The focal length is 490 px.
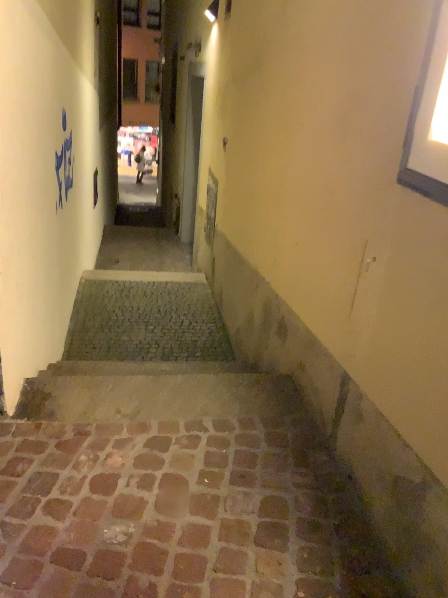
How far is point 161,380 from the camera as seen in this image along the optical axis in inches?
94.6

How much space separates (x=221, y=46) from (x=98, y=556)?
182 inches

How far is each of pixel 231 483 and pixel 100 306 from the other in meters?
3.34

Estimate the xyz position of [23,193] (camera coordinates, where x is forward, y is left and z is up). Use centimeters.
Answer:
(212, 85, 42)

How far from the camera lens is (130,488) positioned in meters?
1.65

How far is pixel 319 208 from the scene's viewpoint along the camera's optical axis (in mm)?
2098

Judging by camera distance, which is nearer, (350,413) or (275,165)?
(350,413)

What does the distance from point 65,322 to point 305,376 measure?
225cm

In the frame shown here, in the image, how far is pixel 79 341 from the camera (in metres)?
3.96

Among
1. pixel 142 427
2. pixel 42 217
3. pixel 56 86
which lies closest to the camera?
pixel 142 427

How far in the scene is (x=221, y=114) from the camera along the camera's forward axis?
473cm

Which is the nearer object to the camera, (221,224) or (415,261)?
(415,261)

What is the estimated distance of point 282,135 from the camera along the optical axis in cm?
263

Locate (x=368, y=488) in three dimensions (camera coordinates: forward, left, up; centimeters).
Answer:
(155, -46, -61)

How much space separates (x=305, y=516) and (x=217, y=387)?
2.86ft

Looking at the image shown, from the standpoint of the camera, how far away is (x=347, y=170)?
5.91 ft

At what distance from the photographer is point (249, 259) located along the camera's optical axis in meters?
3.40

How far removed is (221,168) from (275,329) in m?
2.39

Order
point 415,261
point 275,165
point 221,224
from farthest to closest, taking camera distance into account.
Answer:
1. point 221,224
2. point 275,165
3. point 415,261

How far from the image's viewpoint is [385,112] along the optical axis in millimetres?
1497

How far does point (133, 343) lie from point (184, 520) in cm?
257

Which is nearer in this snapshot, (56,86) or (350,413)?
(350,413)

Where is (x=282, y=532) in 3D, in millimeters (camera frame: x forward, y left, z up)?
(1507, -180, -731)
